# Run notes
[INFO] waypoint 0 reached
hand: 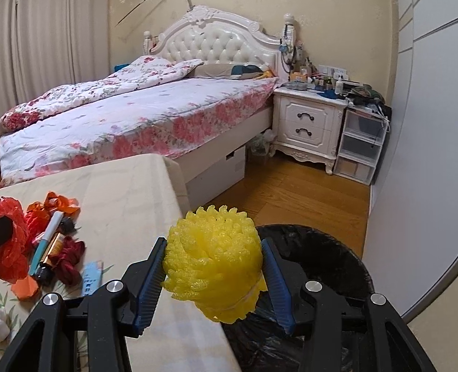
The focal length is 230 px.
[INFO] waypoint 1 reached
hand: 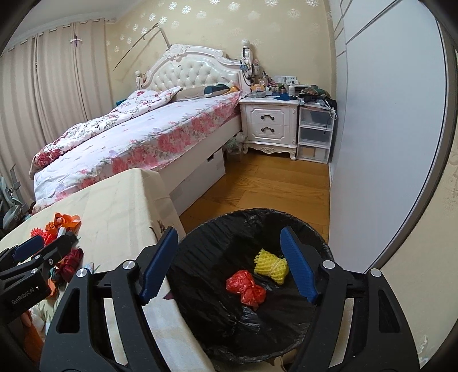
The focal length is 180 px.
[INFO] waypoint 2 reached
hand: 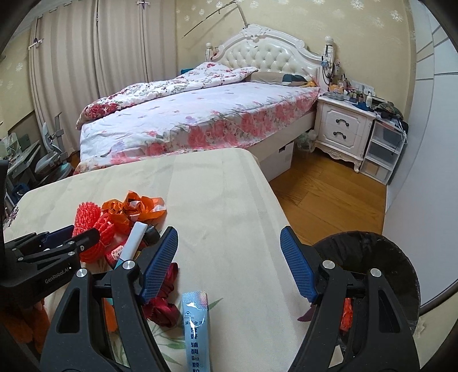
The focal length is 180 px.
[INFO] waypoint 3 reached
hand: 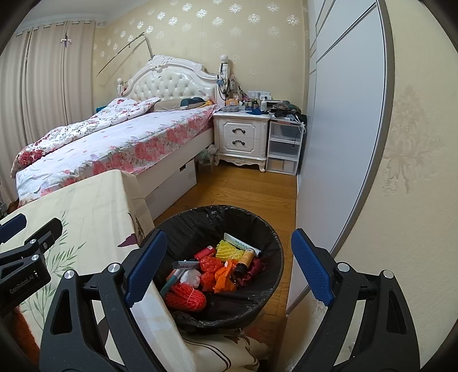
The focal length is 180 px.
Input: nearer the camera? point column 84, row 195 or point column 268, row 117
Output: point column 84, row 195
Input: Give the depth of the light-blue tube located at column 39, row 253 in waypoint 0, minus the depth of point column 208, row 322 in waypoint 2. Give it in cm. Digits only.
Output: 7.0
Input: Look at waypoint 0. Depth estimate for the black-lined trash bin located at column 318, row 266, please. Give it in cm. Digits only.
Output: 35.5
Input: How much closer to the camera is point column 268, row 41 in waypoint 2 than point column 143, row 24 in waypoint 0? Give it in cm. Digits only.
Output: 73.1
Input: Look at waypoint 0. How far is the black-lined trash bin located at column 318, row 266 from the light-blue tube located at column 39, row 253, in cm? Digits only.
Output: 41.6
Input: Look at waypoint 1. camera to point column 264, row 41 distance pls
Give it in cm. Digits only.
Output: 137.0
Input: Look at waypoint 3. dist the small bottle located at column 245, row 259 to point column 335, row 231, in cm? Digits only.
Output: 23.0
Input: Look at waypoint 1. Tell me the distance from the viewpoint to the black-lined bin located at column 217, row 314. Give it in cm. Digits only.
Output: 23.1
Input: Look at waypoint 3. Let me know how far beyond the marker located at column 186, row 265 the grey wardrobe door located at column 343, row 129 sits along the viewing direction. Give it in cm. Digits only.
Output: 9.7
